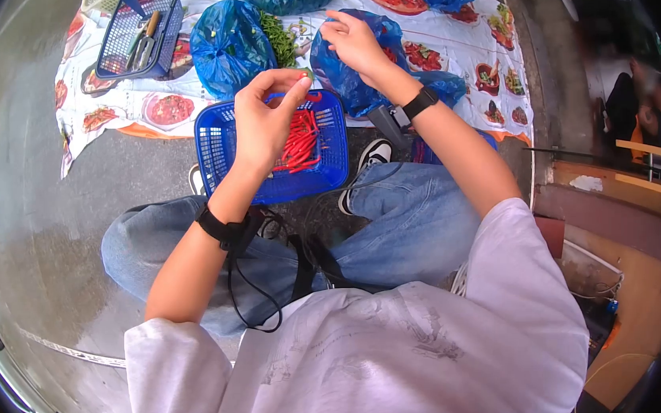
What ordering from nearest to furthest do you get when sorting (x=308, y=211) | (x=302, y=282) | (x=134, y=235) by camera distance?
(x=134, y=235), (x=302, y=282), (x=308, y=211)

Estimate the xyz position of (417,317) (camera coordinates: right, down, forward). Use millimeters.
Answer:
(106, 135, 261)

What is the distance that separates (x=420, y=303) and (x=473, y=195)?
6.38 inches

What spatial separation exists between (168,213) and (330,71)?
50.1cm

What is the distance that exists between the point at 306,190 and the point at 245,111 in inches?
12.81

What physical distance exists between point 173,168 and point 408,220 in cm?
68.1

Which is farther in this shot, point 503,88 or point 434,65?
point 503,88

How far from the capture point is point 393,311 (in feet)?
1.00

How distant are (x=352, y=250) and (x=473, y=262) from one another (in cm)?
26.1

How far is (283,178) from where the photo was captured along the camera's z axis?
65.9 centimetres

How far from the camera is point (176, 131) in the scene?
618mm

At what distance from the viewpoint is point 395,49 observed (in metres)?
0.57

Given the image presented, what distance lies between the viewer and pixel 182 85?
592 mm

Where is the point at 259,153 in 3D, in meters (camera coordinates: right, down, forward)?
(-0.079, -0.059, 0.261)

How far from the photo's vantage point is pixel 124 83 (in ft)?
1.70

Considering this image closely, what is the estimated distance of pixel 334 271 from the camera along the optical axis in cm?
47.7

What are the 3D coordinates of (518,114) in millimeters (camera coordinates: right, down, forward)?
(1064, -499, 998)

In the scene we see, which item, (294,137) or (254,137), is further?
(294,137)

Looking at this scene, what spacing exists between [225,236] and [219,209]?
33 mm

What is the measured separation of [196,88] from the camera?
0.61m

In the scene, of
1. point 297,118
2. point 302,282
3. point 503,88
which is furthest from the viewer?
point 503,88

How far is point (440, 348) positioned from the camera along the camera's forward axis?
8.70 inches
